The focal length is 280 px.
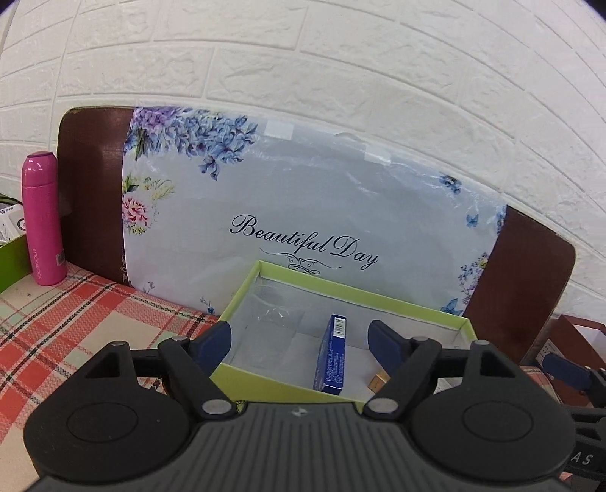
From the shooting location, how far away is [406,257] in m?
0.32

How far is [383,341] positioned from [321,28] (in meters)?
0.32

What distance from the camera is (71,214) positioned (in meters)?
0.33

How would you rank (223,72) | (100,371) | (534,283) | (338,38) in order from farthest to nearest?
(534,283), (223,72), (338,38), (100,371)

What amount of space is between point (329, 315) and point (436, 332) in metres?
0.14

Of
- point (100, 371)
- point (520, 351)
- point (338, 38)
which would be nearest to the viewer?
point (100, 371)

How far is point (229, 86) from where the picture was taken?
27.6cm

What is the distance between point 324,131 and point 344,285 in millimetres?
176

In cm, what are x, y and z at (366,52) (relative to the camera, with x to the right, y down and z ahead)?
(7.6, -22.9, 24.9)

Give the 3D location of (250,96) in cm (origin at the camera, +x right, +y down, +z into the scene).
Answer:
(-5.5, -18.1, 28.1)

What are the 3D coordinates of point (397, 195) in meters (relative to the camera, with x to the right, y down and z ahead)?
(0.107, -0.066, 0.291)

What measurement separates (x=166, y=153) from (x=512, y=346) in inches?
23.54

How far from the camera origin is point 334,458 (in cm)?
4.4

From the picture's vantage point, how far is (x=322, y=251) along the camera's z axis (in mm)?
322

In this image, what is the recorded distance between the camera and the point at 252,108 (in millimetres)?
286

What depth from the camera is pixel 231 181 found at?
296mm

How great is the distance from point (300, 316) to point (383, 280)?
111mm

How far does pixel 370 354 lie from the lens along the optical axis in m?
0.35

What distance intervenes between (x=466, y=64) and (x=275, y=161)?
0.27 metres

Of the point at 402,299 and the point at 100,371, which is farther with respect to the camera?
the point at 402,299

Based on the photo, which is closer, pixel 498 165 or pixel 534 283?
pixel 498 165

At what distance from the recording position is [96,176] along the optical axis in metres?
0.30

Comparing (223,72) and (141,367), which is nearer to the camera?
(141,367)
